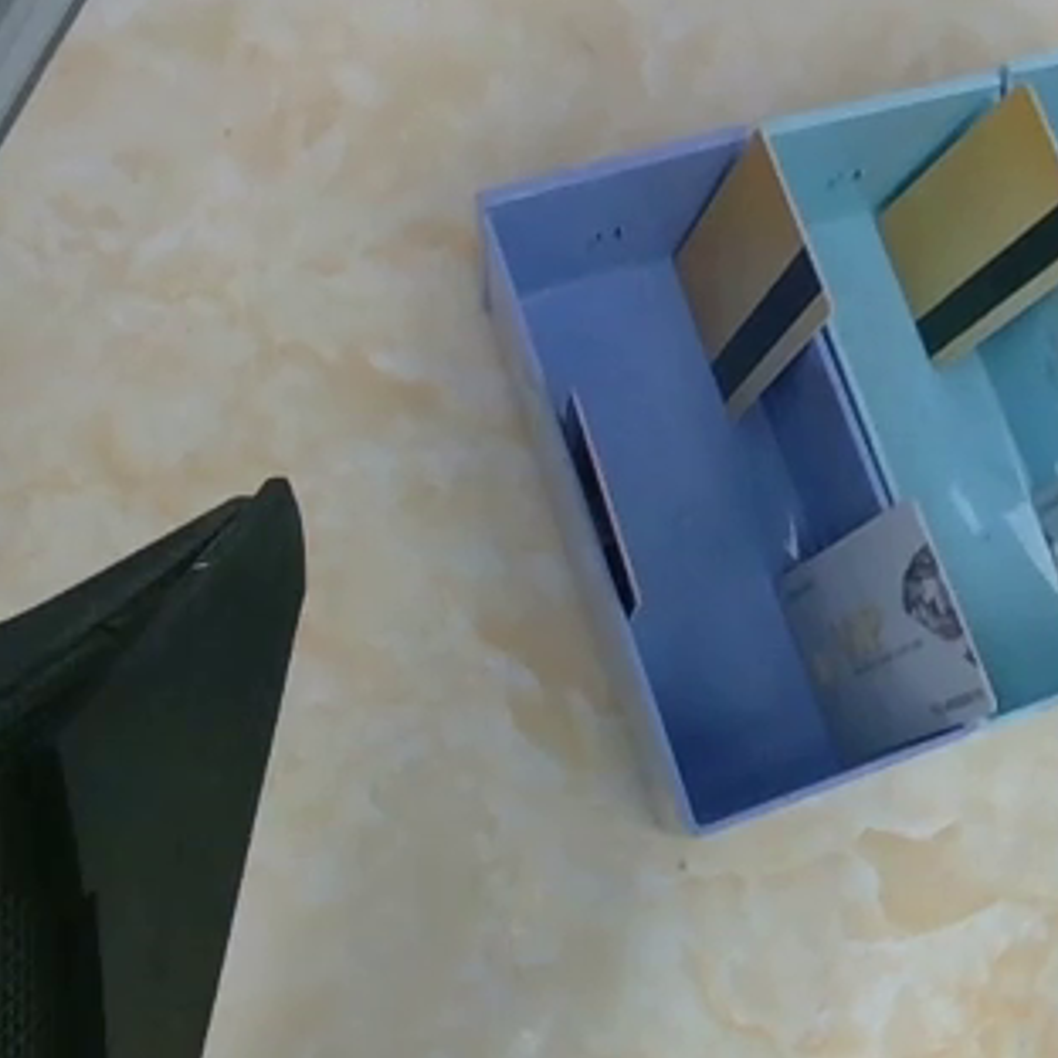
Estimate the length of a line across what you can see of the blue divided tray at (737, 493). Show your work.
Physical size ≈ 18.4 cm
Opposite edges: (847, 105), (1047, 703)
Size in pixels = sqrt((1047 - 847)^2 + (703 - 105)^2) = 631 px
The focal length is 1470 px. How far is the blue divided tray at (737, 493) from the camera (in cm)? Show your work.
Depth = focal length * physical size / size in pixels = 1470 * 18.4 / 631 = 42.9 cm
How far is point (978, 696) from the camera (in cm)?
34.4
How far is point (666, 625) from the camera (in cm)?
41.7
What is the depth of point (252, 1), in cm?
46.7
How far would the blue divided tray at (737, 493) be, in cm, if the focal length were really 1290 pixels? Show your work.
Depth = focal length * physical size / size in pixels = 1290 * 18.4 / 631 = 37.6 cm
